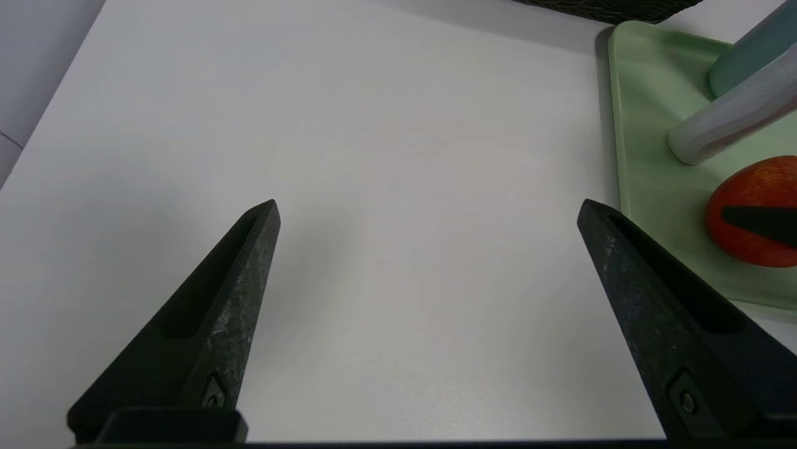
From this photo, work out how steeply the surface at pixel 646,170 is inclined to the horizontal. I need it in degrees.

1°

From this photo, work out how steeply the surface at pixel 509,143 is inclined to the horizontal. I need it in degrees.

0°

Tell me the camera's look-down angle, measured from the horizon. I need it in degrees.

67°

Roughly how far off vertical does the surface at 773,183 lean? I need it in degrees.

39°

